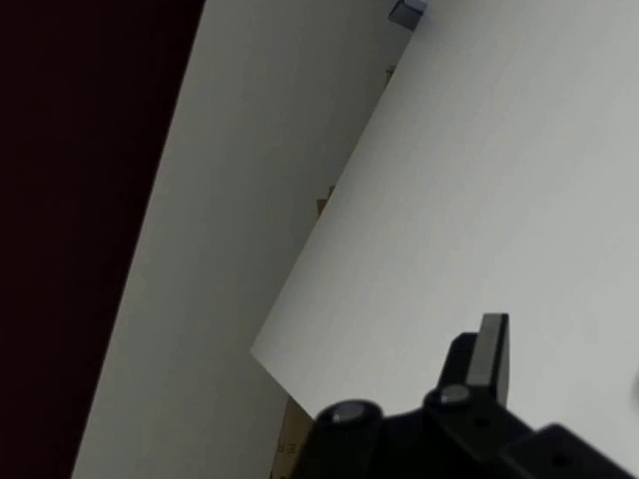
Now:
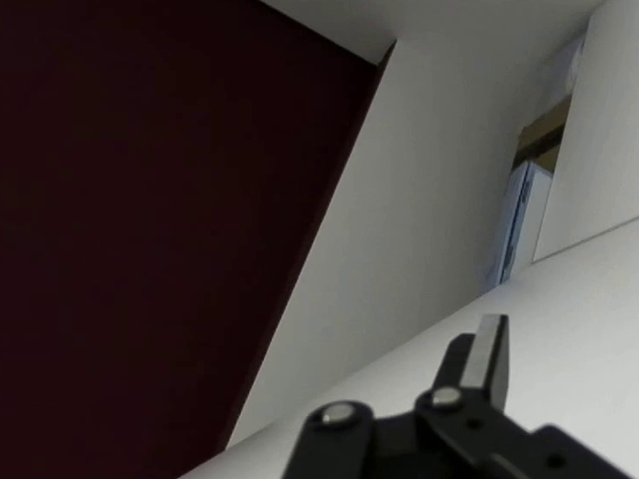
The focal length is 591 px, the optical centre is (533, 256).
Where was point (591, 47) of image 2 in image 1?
out of view
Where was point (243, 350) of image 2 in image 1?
[161, 112]
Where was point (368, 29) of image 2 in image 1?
out of view
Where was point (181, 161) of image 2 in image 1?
out of view
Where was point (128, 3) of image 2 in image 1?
out of view
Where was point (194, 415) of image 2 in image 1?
[120, 179]
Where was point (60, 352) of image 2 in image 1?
out of view
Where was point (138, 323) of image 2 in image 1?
[33, 79]
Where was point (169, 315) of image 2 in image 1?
[67, 72]
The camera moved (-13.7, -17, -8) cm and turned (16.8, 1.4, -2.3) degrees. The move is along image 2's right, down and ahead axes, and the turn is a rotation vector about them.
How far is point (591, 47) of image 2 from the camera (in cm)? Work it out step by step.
Match in image 1: out of view, so can't triangulate
Depth ≈ 122.3 cm
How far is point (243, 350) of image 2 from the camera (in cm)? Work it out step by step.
Match in image 1: (161, 112)
Lens distortion: small
Without the rotation = (161, 112) rotated by (-16.8, -1.4, 2.3) degrees = (155, 272)
Parallax in x = 155 − 243 = -88 px
Pixels from centre = 155 − 533 = -378 px
Depth = (focal length × move right − pixels from centre × move ahead) / parallax = (591 × (-13.7) − (-378) × (-8)) / (-88) = (-8096.7 − 3024) / (-88) = -11120.7 / (-88) = 126.4 cm
